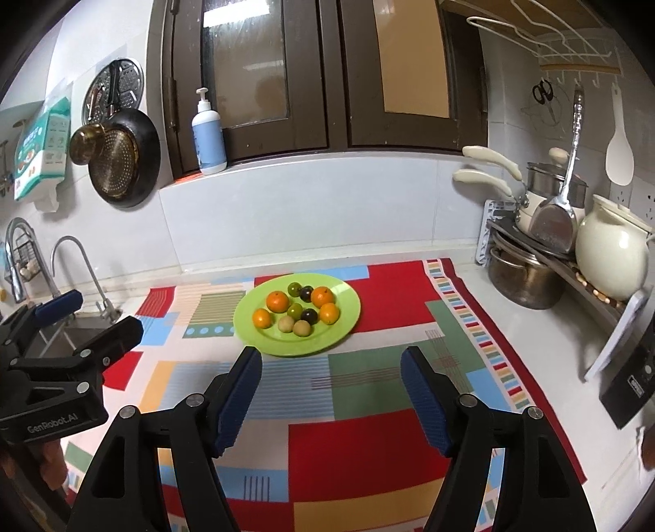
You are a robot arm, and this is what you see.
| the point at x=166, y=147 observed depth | 41.5 cm |
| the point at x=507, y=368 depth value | 29.0 cm |
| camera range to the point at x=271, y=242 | 50.5 cm |
